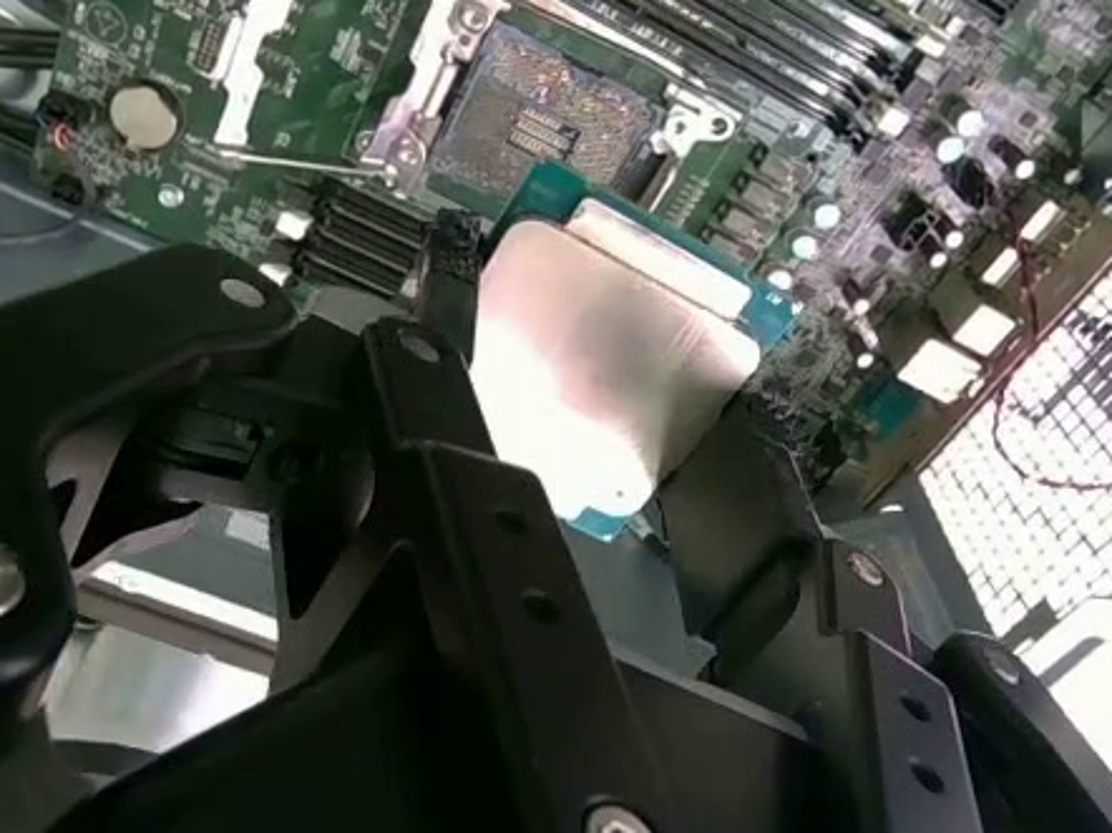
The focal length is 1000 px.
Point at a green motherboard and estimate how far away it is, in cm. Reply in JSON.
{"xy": [818, 41], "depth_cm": 29.3}
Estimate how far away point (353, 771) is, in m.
0.066
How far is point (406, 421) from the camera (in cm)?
9.6
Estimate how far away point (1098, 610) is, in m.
0.241
